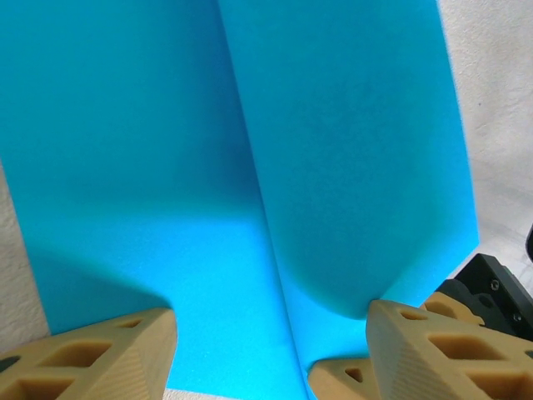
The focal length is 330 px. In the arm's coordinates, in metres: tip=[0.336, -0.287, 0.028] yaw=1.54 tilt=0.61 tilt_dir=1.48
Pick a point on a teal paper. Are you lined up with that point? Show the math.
Teal paper: at (134, 172)
Going straight down, the gripper lands at: (252, 301)
Error right in the image ≈ -0.025 m
Error up in the image ≈ 0.047 m
Image right, in the arm's axes = (cos(yaw), sin(yaw)) = (cos(1.54), sin(1.54)) = (0.031, 1.000)
Image up, in the arm's axes = (-sin(yaw), cos(yaw)) = (-1.000, 0.031)
Move = error right × image right + error up × image up = -0.025 × (0.031, 1.000) + 0.047 × (-1.000, 0.031) = (-0.048, -0.024) m
New position = tip + move = (0.336, -0.287) + (-0.048, -0.024) = (0.288, -0.311) m
Length of the move = √((-0.048)² + (-0.024)²) = 0.054 m
Lined up (within 0.02 m)? 0.054 ≥ 0.02, so no
